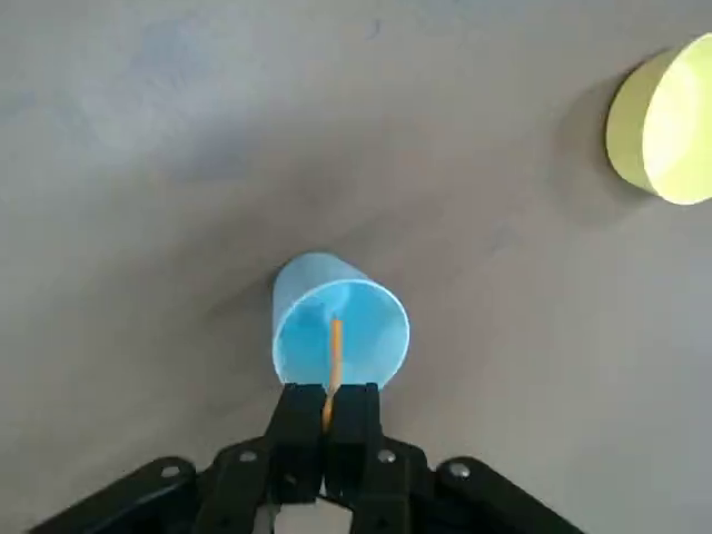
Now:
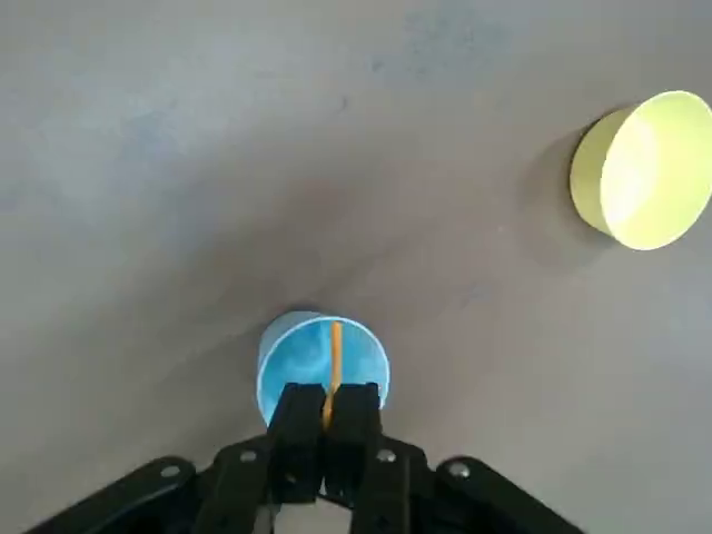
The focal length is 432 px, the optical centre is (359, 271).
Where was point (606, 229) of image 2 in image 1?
[645, 184]
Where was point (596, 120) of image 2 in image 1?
[637, 65]
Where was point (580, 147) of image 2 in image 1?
[618, 96]
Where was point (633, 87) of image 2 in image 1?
[680, 30]
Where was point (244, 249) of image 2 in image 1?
[257, 187]
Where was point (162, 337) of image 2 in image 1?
[167, 280]
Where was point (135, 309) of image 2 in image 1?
[137, 248]
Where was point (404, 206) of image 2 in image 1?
[429, 149]
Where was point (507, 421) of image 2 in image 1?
[526, 389]
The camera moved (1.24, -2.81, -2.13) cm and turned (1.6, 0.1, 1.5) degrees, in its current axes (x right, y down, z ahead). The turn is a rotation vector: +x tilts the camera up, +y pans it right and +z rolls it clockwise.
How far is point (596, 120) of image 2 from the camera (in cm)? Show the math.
Same point in image 1: (637, 65)
Lens distortion: small
With the camera's turn undone = (637, 65) rotated by (-1.6, -0.1, -1.5) degrees = (627, 73)
Disparity in y = 73 - 120 = -47 px
Pixels from centre = 73 - 271 = -198 px
Depth = (focal length * move down - pixels from centre * move ahead) / disparity = (432 * (-2.81) - (-198) * (-2.13)) / (-47) = (-1213.92 - 421.74) / (-47) = -1635.66 / (-47) = 34.8 cm
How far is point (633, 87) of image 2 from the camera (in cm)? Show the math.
Same point in image 1: (680, 30)
Lens distortion: small
With the camera's turn undone = (680, 30) rotated by (-1.6, -0.1, -1.5) degrees = (668, 38)
Disparity in y = 38 - 87 = -49 px
Pixels from centre = 38 - 271 = -233 px
Depth = (focal length * move down - pixels from centre * move ahead) / disparity = (432 * (-2.81) - (-233) * (-2.13)) / (-49) = (-1213.92 - 496.29) / (-49) = -1710.21 / (-49) = 34.9 cm
